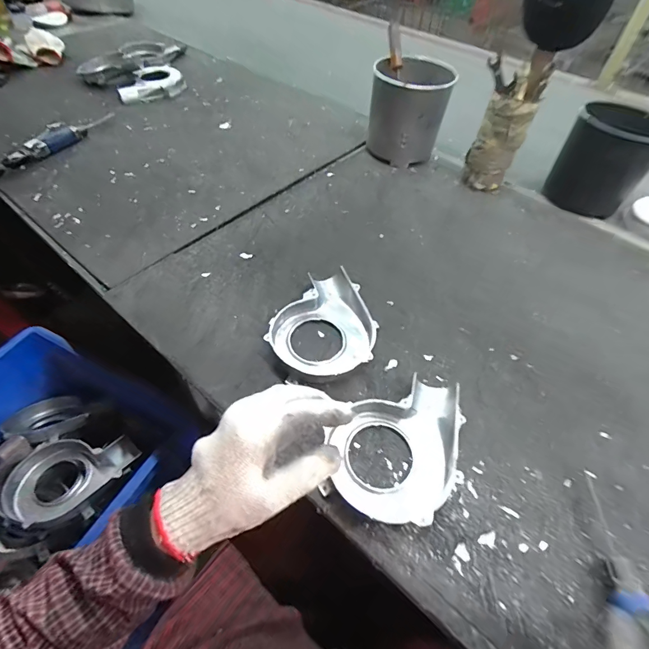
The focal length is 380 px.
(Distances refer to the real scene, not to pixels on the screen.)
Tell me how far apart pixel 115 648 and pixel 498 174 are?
38.08 inches

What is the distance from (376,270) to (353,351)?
184 millimetres

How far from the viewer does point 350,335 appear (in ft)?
1.904

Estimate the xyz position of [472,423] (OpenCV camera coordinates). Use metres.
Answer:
(0.195, 0.131, 0.507)

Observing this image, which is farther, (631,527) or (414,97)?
(414,97)

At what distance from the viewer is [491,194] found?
85.4 centimetres

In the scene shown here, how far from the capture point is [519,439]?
1.647ft

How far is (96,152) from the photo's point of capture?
0.873 metres

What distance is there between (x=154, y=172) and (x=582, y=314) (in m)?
0.890

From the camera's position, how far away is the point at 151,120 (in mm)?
999

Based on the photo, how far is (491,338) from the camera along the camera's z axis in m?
0.605

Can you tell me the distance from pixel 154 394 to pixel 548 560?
811 mm

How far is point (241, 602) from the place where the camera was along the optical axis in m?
0.495

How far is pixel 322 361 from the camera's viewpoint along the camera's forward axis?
21.90 inches

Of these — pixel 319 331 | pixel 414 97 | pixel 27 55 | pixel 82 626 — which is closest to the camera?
pixel 82 626

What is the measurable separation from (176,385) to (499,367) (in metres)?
0.712

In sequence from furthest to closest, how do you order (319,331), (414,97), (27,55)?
(27,55)
(414,97)
(319,331)

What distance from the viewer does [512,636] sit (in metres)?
0.377

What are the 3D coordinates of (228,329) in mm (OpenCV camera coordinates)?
(-145, 8, 580)

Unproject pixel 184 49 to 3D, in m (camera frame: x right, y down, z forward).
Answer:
(-0.466, -0.914, 1.276)

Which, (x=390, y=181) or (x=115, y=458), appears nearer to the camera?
(x=115, y=458)

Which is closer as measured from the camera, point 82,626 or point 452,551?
point 82,626

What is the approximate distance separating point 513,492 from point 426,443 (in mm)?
113
